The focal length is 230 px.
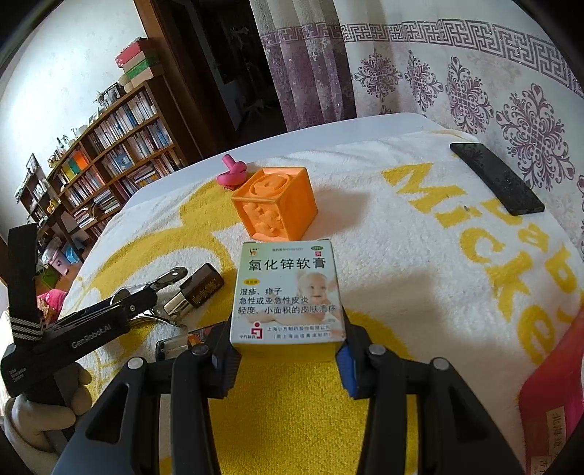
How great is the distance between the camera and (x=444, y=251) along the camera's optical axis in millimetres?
150

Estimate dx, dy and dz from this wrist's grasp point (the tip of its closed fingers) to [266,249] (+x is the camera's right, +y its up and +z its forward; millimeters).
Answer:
(-11, 36, -19)

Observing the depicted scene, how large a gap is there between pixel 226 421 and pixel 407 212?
0.747ft

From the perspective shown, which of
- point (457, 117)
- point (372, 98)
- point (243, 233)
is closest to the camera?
point (243, 233)

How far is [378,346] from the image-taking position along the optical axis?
7.6cm

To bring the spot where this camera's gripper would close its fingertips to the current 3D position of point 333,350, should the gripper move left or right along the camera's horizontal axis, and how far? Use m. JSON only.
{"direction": "right", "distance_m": 0.018}

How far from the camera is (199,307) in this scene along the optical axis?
182 millimetres

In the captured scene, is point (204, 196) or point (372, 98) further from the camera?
point (372, 98)

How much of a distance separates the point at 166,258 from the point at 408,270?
25.8 centimetres

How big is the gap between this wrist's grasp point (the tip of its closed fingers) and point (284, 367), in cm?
3.9

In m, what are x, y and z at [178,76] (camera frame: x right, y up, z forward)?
(-0.750, 1.190, 1.061)

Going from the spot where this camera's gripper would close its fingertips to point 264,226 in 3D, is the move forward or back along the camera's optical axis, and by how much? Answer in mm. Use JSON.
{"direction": "forward", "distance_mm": 73}

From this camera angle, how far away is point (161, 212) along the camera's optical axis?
34.2 centimetres

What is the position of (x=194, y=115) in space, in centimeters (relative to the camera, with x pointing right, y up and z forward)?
(-67.4, 97.3, 131.5)

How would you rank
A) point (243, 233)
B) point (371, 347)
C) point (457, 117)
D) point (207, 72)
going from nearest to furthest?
point (371, 347)
point (243, 233)
point (457, 117)
point (207, 72)

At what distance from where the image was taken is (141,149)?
127.9cm

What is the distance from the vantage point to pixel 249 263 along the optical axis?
107mm

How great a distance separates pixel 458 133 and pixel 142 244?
1.810 feet

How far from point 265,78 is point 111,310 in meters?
4.010

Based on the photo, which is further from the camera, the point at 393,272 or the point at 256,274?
the point at 393,272

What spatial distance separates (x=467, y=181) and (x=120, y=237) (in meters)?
0.551

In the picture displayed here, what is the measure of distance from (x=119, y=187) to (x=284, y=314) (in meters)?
2.066

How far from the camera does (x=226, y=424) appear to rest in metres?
0.108

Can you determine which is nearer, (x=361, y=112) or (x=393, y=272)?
(x=393, y=272)

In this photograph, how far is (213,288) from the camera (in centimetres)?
18.7

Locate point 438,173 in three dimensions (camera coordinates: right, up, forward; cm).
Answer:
(18.4, 9.2, 21.6)

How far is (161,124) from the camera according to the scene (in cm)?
116.7
